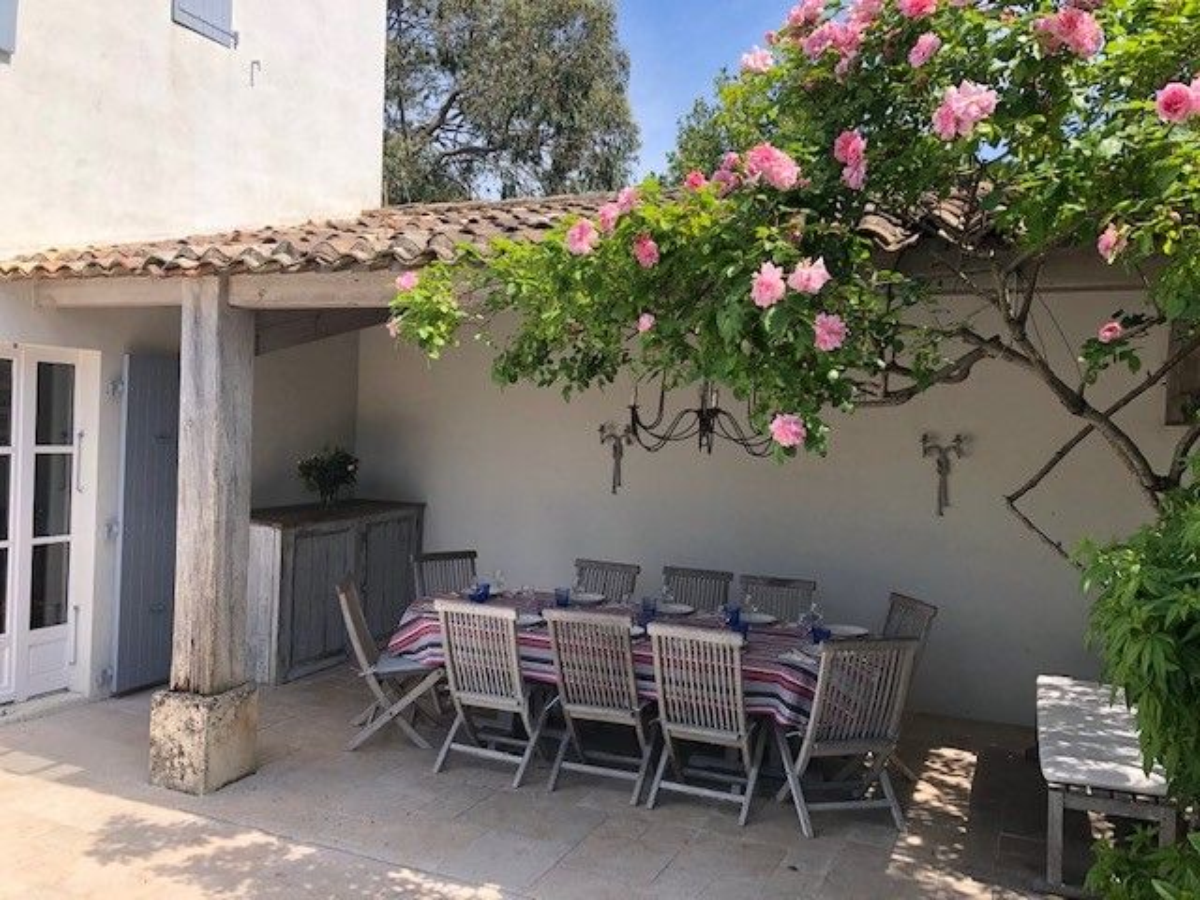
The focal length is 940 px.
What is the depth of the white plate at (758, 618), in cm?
595.7
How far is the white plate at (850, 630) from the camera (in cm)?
574.2
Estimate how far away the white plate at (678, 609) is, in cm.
626.6
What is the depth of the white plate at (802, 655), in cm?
500.0
